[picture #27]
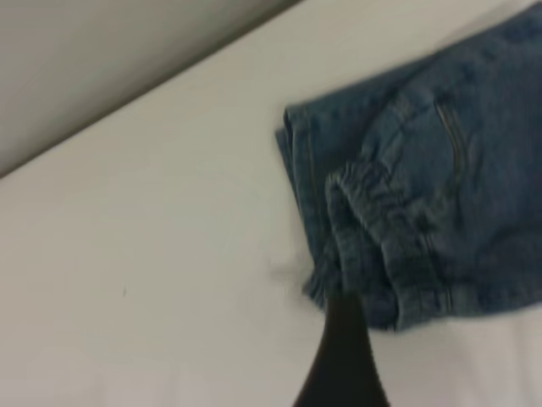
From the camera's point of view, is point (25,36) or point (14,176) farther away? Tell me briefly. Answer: Point (14,176) is more distant.
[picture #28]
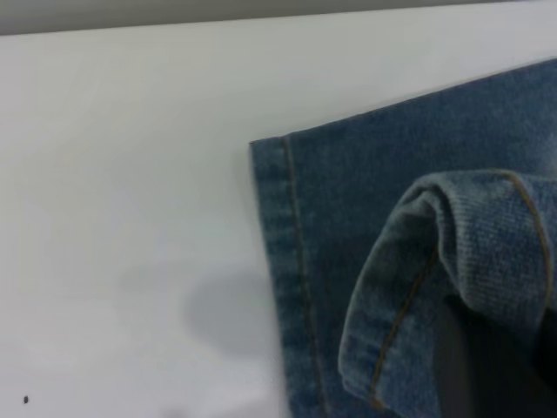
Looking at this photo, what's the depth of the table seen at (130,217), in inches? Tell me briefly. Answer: Roughly 8.9 inches.
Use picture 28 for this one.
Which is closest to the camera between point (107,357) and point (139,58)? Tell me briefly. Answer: Going with point (107,357).
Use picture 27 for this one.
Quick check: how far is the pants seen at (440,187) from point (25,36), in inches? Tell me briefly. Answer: About 13.5 inches apart.
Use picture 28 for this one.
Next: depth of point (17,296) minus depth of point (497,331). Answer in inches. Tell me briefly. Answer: 4.1 inches more distance.
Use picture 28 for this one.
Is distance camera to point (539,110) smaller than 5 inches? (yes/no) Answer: No.
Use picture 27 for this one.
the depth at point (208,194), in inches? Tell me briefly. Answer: Somewhere near 18.7 inches.
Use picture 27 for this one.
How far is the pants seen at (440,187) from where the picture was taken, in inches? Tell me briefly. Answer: Approximately 16.6 inches.
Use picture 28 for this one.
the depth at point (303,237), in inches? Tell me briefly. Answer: 9.0 inches, roughly.
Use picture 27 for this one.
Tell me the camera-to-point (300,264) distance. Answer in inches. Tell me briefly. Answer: 17.6 inches from the camera.
